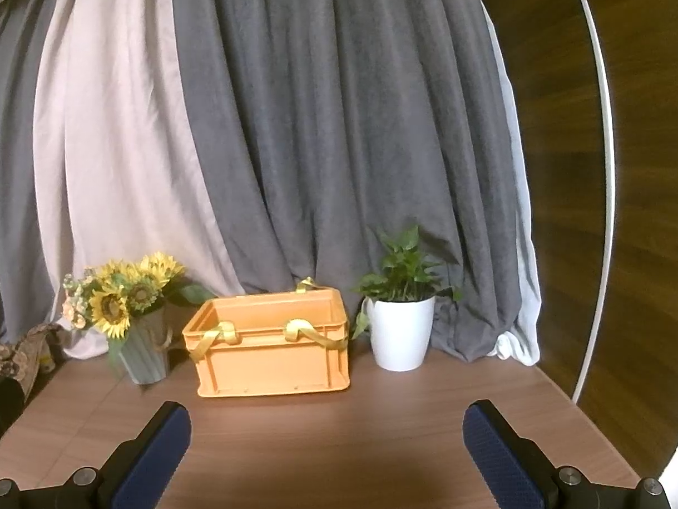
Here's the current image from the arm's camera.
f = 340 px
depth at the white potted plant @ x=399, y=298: 25.7 inches.
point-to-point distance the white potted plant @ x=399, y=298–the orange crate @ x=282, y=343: 9.5 inches.
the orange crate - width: 11.1 inches.
